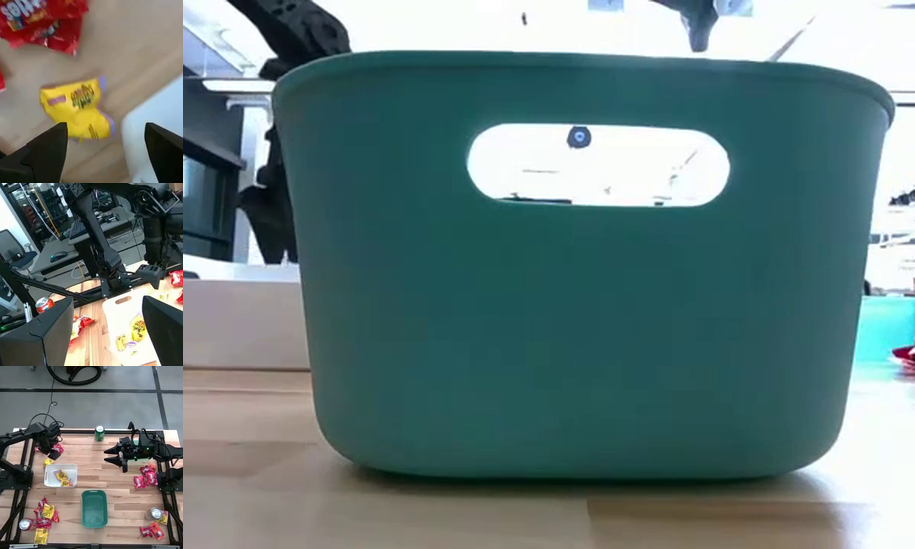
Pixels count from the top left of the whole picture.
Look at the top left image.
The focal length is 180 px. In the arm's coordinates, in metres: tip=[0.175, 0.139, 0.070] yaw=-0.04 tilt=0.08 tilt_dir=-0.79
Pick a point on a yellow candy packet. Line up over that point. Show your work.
Yellow candy packet: pixel (77, 107)
Spot straight below the gripper: (97, 91)
Error right in the image ≈ -0.020 m
Error up in the image ≈ -0.016 m
Image right, in the arm's axes = (cos(yaw), sin(yaw)) = (cos(-0.04), sin(-0.04)) = (0.999, -0.040)
Image up, in the arm's axes = (-sin(yaw), cos(yaw)) = (0.040, 0.999)
Move = error right × image right + error up × image up = -0.020 × (0.999, -0.040) + (-0.016) × (0.040, 0.999) = (-0.021, -0.015) m
Target = tip + move = (0.175, 0.139) + (-0.021, -0.015) = (0.154, 0.124) m
Distance to move = √((-0.021)² + (-0.015)²) = 0.026 m
Lined up already (within 0.02 m)? 0.026 ≥ 0.02, so no
